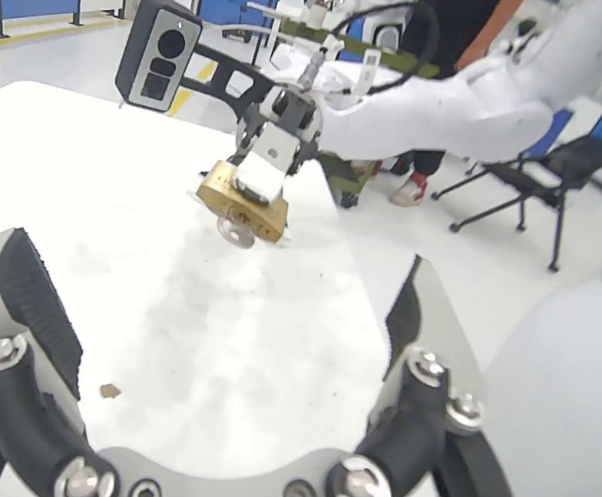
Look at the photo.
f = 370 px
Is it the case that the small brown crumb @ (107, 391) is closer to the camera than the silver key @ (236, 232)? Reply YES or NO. NO.
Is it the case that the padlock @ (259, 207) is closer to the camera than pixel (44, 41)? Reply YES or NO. YES.
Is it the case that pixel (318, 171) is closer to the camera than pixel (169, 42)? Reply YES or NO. NO.
